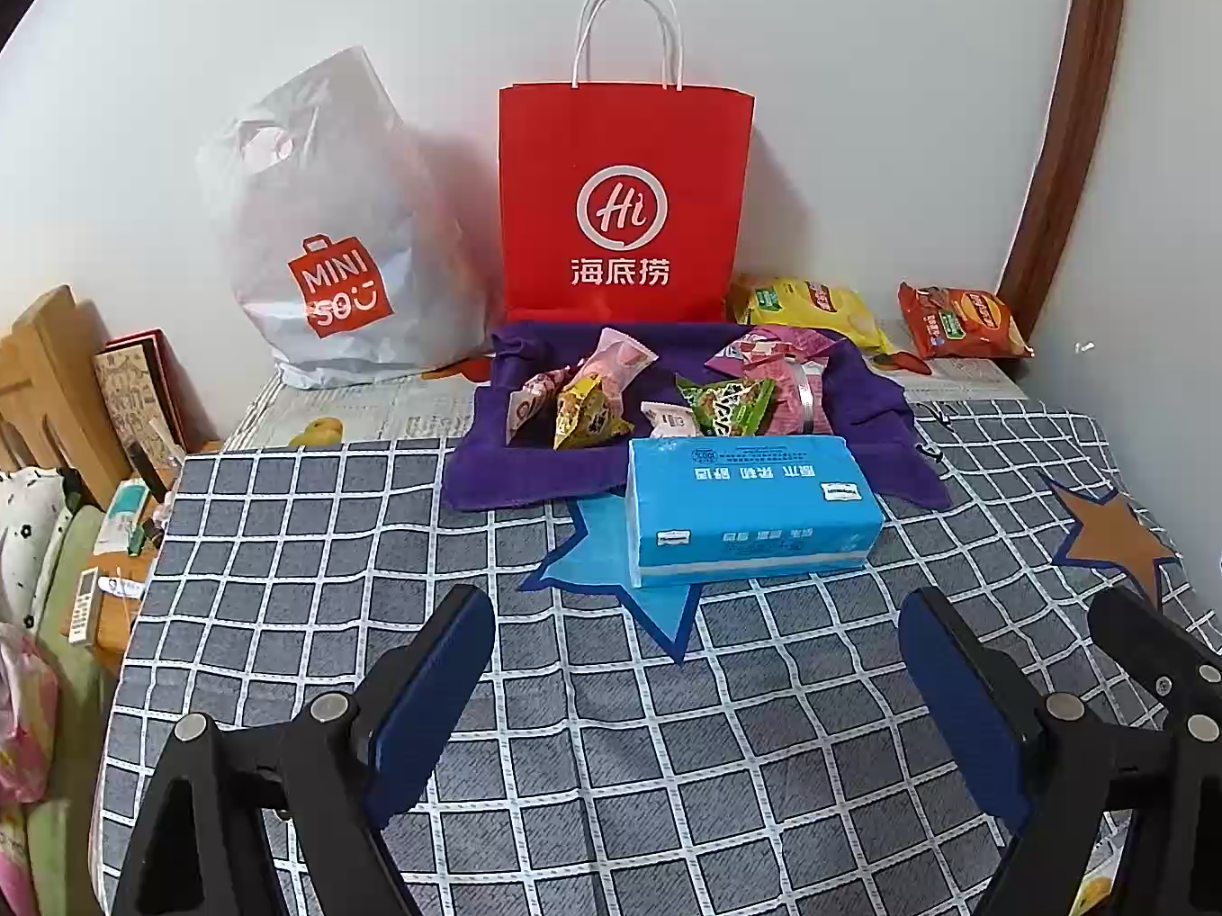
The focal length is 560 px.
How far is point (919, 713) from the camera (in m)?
0.27
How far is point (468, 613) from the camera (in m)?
0.10
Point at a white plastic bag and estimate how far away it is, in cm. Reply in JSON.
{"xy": [344, 247], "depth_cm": 39.1}
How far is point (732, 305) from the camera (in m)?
0.63
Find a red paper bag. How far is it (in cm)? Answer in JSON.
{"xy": [618, 178], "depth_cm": 46.1}
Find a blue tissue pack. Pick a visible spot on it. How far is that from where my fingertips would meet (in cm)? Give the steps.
Where the fingertips would meet: pixel (693, 584), depth: about 13.1 cm
Blue tissue pack: pixel (714, 507), depth: about 32.6 cm
Ahead = object depth - fingertip depth = 32.6 - 13.1 = 19.5 cm
Right of the fingertips: about 1.2 cm
Down from the fingertips: about 0.5 cm
Straight-line distance = sqrt(ahead^2 + right^2 + down^2) = sqrt(19.5^2 + 1.2^2 + 0.5^2) = 19.5 cm
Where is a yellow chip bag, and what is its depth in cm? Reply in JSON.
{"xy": [784, 300], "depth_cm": 60.5}
